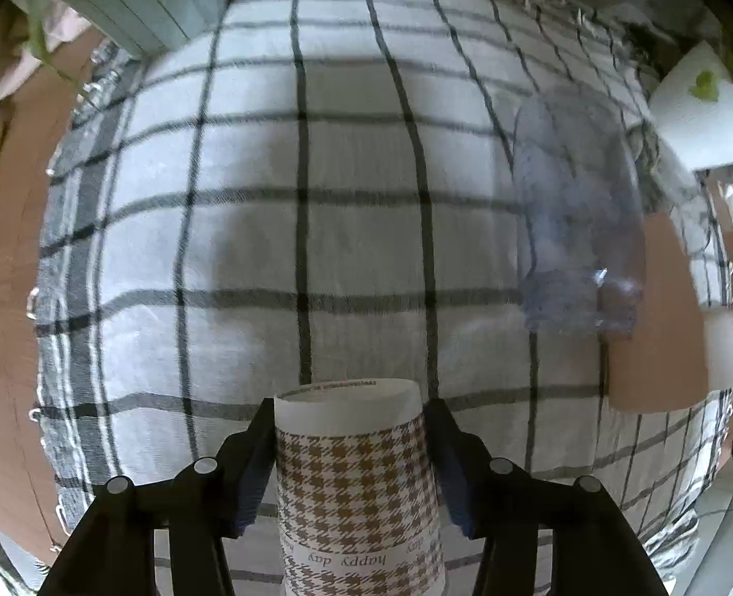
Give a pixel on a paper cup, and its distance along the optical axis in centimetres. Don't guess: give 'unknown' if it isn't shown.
359,512, 7.9 centimeters
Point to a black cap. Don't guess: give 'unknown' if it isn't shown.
unknown
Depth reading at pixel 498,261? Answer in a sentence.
That's 15.8 centimeters.
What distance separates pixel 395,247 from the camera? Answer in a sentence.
It's about 15.1 centimeters away.
